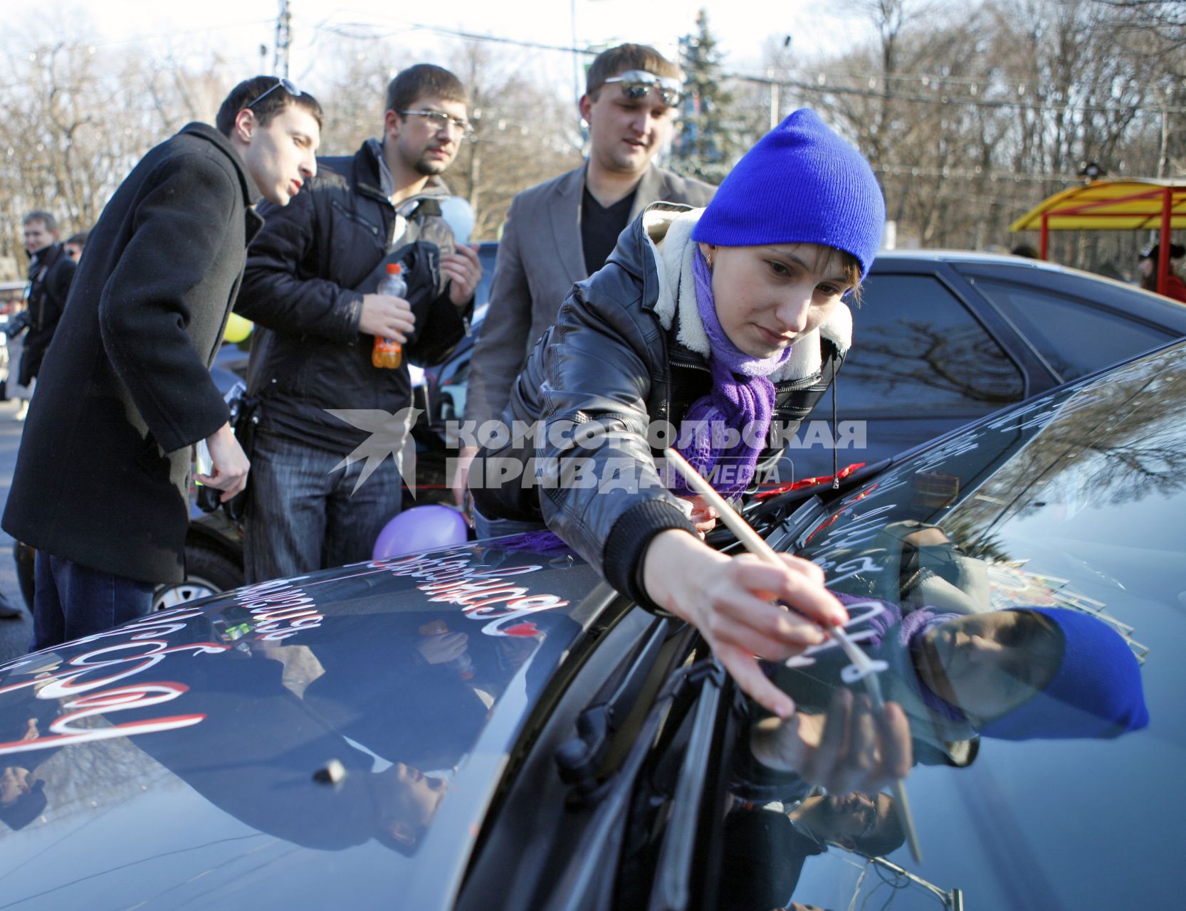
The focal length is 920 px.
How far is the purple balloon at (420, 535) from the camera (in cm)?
260.9
